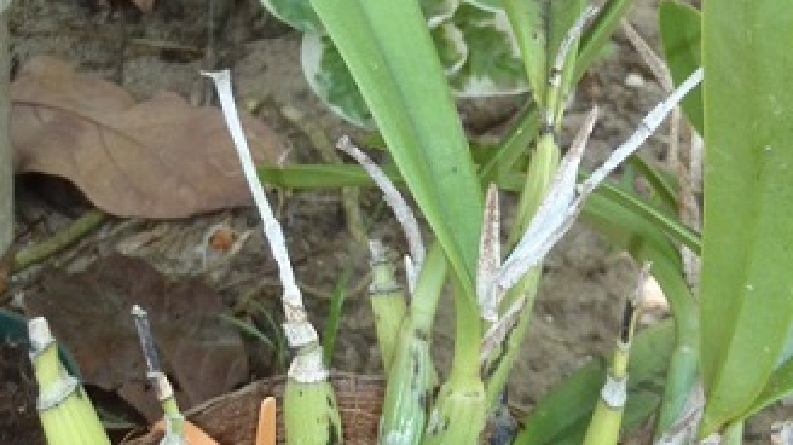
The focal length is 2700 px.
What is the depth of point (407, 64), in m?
0.72
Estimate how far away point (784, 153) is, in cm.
67.7
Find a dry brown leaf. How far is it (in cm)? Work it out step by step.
Position in the image: (129, 143)
Endpoints: (13, 110), (274, 163)
Size in pixels = √((274 − 13)² + (163 − 110)²) = 266 px
True size ≈ 12.9 cm
Distance from the camera = focal length × true size ÷ size in pixels = 2700 × 12.9 ÷ 266 = 130.9 cm
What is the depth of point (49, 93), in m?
1.31
